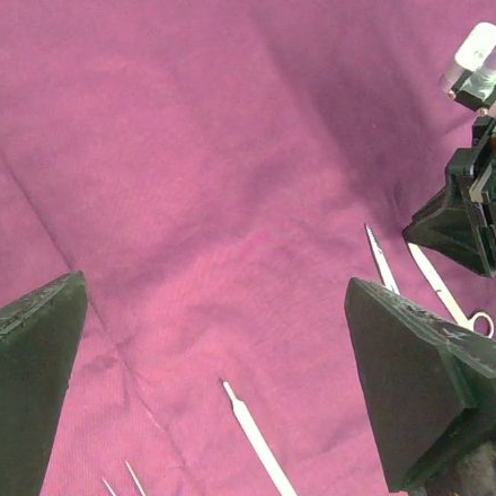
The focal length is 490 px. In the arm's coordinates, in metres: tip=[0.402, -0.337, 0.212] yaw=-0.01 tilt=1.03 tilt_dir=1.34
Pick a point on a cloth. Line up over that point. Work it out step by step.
Cloth: pixel (148, 121)
Going straight down, the gripper lands at: (118, 289)
Error right in the image ≈ 0.016 m
Error up in the image ≈ 0.118 m
Image right, in the arm's axes = (cos(yaw), sin(yaw)) = (cos(-0.01), sin(-0.01)) = (1.000, -0.010)
Image up, in the arm's axes = (-sin(yaw), cos(yaw)) = (0.010, 1.000)
Move = error right × image right + error up × image up = 0.016 × (1.000, -0.010) + 0.118 × (0.010, 1.000) = (0.017, 0.118) m
Goal = tip + move = (0.402, -0.337) + (0.017, 0.118) = (0.419, -0.219) m
Length of the move = √(0.017² + 0.118²) = 0.119 m
Lined up before the move (within 0.02 m)? 0.119 ≥ 0.02, so no
